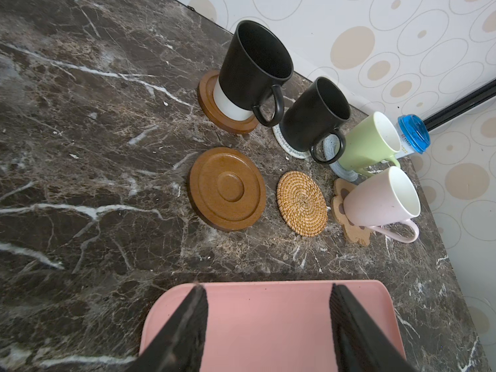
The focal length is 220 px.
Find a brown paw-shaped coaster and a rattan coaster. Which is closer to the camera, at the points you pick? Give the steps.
Brown paw-shaped coaster: at (356, 234), depth ≈ 41.3 cm
Rattan coaster: at (301, 199), depth ≈ 36.9 cm
Compare the depths: 36.9 < 41.3
Closer: rattan coaster
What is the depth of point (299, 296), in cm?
29.8
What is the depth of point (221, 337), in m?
0.227
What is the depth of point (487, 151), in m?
0.649
